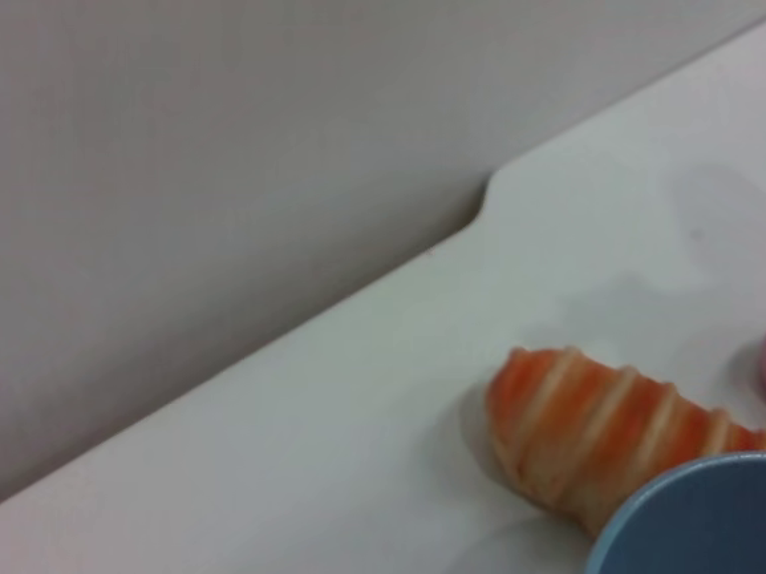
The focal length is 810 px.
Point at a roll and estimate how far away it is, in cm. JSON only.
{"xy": [596, 425], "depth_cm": 27.5}
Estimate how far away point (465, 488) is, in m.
0.293
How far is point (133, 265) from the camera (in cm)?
28.8
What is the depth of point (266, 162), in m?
0.305
